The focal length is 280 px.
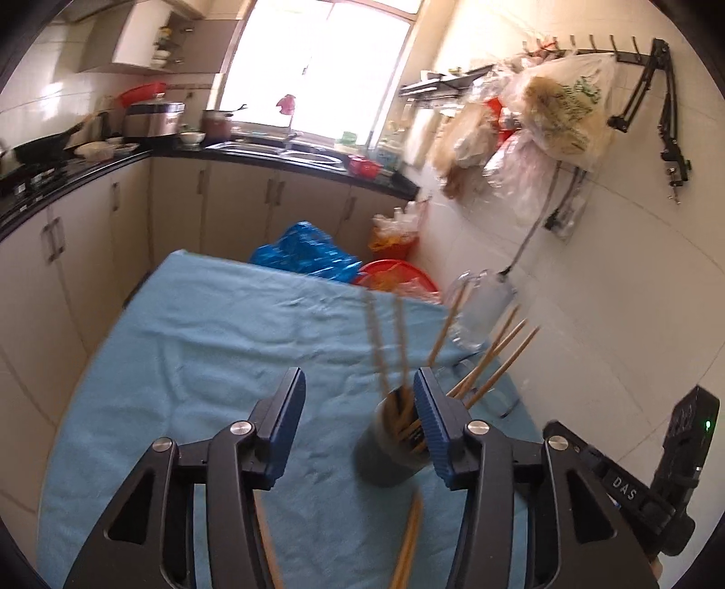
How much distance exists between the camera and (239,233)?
134.3cm

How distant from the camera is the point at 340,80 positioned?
1.427 metres

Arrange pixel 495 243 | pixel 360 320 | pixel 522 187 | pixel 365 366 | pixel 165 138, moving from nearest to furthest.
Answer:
pixel 365 366
pixel 360 320
pixel 522 187
pixel 495 243
pixel 165 138

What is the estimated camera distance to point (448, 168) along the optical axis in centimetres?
91.3

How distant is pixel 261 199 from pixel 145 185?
663 mm

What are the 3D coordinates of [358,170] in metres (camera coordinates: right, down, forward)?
(-0.010, -0.699, 1.369)

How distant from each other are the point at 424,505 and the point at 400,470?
0.281 feet

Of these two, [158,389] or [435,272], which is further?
[435,272]

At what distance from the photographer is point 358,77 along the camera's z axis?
142.1 cm

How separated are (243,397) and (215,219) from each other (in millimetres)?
1276

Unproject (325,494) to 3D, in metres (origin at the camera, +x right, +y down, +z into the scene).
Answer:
(-0.037, 0.200, 0.238)

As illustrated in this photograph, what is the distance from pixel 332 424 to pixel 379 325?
0.756 ft

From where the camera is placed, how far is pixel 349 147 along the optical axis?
1.675 m

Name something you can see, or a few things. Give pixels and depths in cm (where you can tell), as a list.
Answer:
- dark cup (385, 458): 22.6 cm
- wall (638, 204)
- blue cloth (204, 363): 31.5 cm

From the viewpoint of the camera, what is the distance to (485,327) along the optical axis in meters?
0.512

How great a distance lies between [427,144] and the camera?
128.7 cm

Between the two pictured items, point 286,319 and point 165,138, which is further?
point 165,138

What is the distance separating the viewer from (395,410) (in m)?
0.252
